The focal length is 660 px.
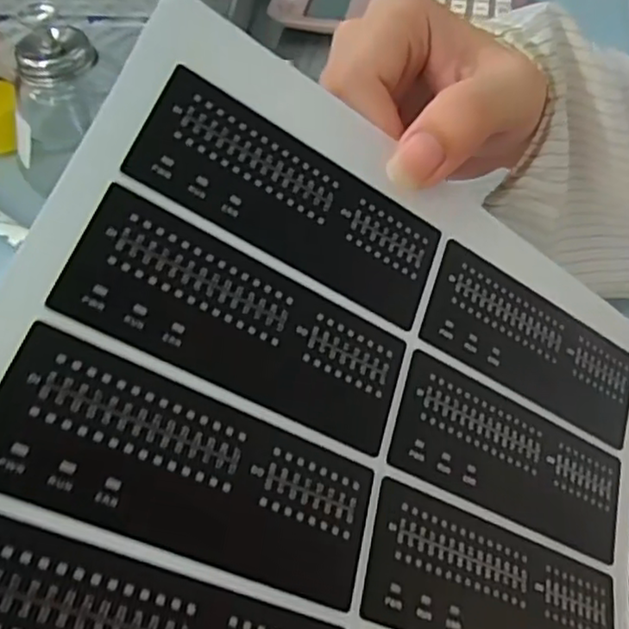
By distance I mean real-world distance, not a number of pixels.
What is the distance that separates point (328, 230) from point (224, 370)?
0.05 metres

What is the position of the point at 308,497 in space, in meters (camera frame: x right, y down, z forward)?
(-0.001, 0.046, 0.169)

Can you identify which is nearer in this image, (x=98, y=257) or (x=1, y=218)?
(x=98, y=257)

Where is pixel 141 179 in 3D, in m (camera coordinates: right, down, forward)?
(-0.044, -0.034, 0.167)

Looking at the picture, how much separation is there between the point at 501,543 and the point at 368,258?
3.63 inches

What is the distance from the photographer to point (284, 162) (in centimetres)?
18.6

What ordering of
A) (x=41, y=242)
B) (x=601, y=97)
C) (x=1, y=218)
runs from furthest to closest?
(x=1, y=218) → (x=601, y=97) → (x=41, y=242)

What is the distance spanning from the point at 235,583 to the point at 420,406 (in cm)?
7.3

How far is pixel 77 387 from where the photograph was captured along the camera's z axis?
148 millimetres

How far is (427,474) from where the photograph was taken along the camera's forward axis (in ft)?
0.62

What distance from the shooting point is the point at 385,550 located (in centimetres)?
17.6

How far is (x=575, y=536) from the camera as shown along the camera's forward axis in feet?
0.70

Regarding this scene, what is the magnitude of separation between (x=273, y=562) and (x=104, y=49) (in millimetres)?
337

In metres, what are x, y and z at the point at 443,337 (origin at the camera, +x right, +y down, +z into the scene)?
(0.040, 0.007, 0.204)

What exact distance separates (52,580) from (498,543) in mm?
123

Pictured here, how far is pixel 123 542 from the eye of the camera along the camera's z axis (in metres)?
0.14

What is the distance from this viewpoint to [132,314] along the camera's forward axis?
159 millimetres

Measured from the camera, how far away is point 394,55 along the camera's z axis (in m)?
0.21

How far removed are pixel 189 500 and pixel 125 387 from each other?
0.096 feet

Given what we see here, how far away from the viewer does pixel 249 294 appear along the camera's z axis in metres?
0.17

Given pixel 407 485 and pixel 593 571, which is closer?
pixel 407 485

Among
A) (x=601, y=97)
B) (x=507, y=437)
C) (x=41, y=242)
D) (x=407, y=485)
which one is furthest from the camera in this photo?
(x=601, y=97)

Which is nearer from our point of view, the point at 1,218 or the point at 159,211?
the point at 159,211
